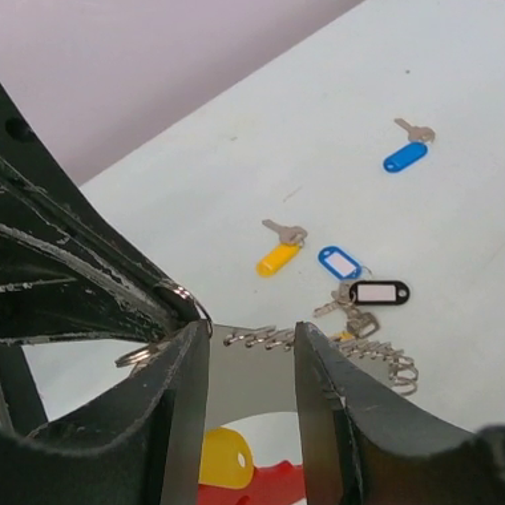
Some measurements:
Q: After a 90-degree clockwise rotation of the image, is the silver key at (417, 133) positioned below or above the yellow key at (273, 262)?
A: below
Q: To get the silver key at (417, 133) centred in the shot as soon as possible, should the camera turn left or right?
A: right
